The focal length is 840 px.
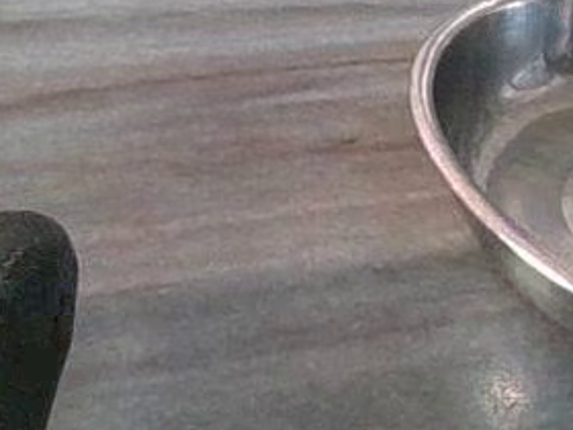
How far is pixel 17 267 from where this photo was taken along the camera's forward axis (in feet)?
0.280

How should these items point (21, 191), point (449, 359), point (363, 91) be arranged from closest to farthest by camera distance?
1. point (449, 359)
2. point (21, 191)
3. point (363, 91)

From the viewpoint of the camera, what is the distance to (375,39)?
0.873 ft

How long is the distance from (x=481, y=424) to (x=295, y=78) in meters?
0.124

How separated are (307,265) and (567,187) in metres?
0.071

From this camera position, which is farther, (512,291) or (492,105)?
(492,105)

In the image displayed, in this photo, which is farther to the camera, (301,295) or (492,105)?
(492,105)

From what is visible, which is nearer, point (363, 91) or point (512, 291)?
point (512, 291)

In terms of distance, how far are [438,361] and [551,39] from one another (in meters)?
0.109

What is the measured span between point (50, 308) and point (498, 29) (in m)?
0.162

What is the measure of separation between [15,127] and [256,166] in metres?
0.063

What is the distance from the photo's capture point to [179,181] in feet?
0.661

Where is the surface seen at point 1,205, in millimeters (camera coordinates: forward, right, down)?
(190, -65, -2)

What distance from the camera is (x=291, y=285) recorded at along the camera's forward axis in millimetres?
177

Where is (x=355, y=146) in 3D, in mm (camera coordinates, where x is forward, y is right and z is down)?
(218, 18, -18)

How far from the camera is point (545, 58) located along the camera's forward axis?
0.744 ft

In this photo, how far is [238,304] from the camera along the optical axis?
17.1 centimetres

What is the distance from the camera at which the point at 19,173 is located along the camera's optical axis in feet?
0.655

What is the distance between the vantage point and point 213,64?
0.246 meters

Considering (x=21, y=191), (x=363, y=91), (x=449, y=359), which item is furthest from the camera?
(x=363, y=91)

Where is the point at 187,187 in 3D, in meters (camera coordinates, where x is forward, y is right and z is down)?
(0.200, -0.024, -0.007)

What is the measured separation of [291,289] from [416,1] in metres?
0.155

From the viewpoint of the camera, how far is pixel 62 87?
230 mm
